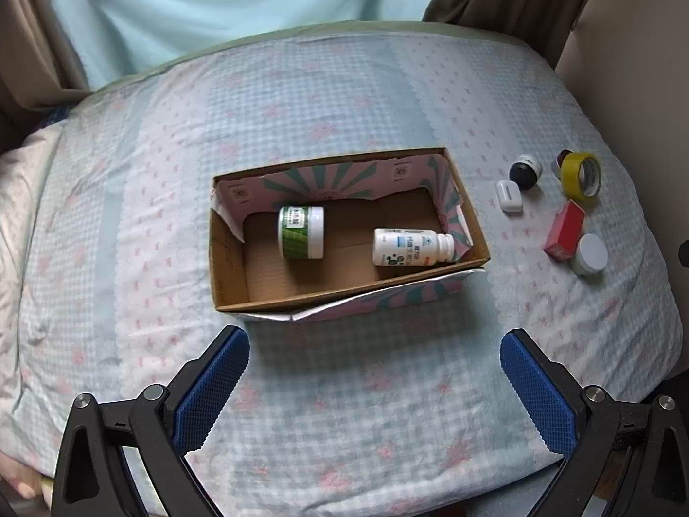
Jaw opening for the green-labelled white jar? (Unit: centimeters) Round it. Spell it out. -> six centimetres
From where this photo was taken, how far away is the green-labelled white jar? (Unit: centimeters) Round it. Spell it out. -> thirty-six centimetres
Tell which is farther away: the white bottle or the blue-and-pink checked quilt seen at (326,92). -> the blue-and-pink checked quilt
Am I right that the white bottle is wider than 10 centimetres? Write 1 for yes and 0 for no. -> 0
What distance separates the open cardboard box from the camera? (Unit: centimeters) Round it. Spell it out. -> thirty-four centimetres
